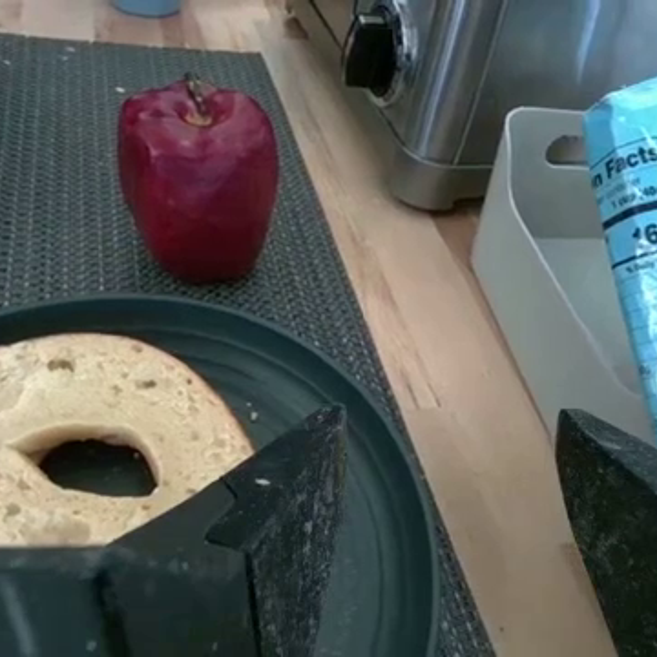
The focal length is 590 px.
The red apple is roughly 6.1 cm across.
The depth of the red apple is 21.8 cm.
